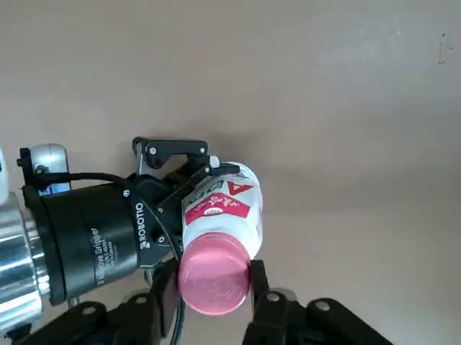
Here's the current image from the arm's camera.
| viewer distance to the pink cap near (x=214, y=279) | 141 millimeters |
